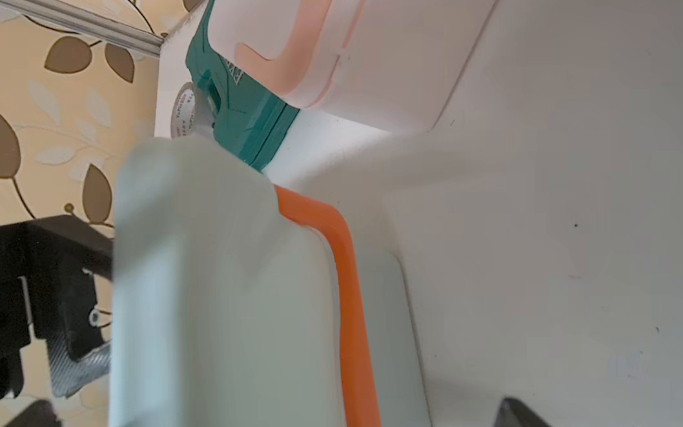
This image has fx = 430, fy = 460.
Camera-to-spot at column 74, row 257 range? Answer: 17.6cm.
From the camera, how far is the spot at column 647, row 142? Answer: 27.5cm.
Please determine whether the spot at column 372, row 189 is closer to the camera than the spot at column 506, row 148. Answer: No.
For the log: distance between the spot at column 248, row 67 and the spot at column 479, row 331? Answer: 23.6cm.
